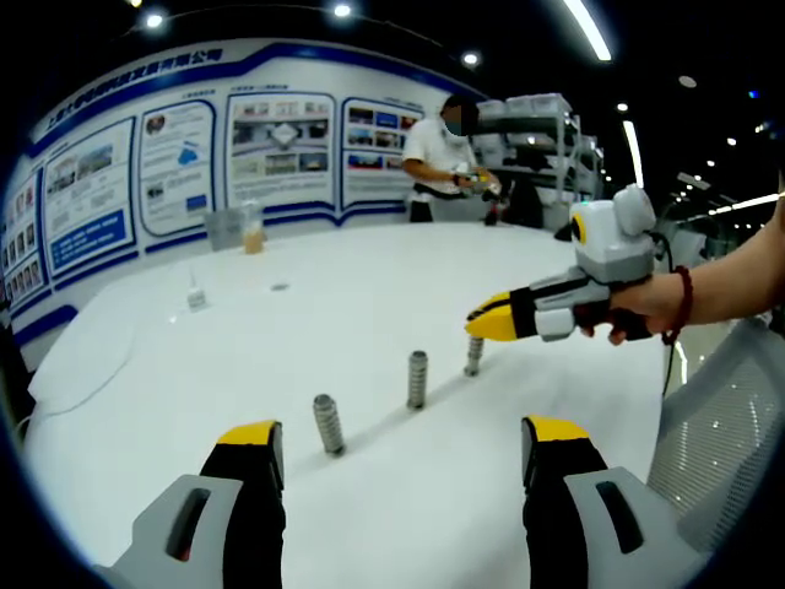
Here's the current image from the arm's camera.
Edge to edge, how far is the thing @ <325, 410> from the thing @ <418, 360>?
Approximately 6.7 cm.

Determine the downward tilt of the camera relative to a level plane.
Approximately 23 deg.

